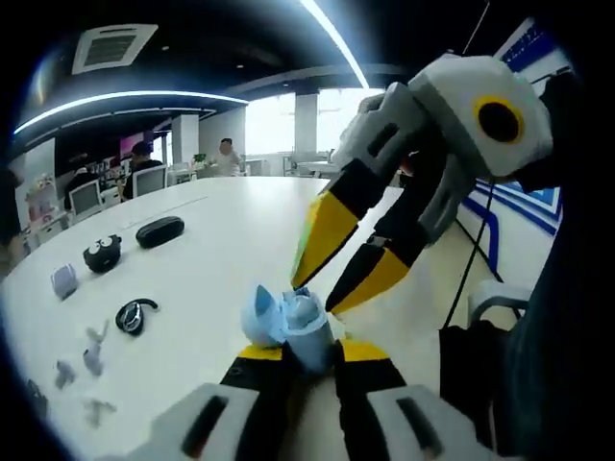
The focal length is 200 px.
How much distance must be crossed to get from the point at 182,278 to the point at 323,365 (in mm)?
171

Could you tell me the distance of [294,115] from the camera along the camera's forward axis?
4.283m

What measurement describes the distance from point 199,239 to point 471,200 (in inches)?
122.56

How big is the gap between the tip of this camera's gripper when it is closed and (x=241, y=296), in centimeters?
7.0

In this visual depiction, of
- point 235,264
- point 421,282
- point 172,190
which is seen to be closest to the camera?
point 421,282

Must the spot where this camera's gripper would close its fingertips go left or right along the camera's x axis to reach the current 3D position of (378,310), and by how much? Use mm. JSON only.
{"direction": "right", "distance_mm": 56}

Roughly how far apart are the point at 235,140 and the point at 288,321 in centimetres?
625.6

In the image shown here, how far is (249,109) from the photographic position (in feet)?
15.271

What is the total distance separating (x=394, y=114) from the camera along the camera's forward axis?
8.5 cm

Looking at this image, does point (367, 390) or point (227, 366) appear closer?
point (367, 390)

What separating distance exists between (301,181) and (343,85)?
429.5 cm

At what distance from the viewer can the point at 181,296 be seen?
15.5cm

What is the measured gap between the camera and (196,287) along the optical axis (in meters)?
0.169

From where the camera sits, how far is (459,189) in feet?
0.333

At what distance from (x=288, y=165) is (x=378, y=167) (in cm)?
496.6

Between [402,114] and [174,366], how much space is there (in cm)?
20.3

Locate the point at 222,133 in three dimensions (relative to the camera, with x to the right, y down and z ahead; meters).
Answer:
(-2.754, -3.352, 5.130)

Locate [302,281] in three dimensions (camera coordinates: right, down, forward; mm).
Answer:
(-5, 19, 97)

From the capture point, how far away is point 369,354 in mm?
81

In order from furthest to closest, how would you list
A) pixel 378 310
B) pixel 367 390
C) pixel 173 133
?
pixel 173 133, pixel 378 310, pixel 367 390

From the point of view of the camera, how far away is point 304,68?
289.7 centimetres

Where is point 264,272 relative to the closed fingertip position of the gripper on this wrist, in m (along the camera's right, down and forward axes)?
(-0.045, -0.020, 0.075)

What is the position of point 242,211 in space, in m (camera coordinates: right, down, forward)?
(-0.142, -0.062, 0.394)

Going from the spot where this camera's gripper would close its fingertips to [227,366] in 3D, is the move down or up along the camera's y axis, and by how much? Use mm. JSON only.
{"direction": "down", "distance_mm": 26}

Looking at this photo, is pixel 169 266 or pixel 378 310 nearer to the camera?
pixel 378 310

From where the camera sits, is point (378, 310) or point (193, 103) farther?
point (193, 103)

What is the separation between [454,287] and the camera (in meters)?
1.242
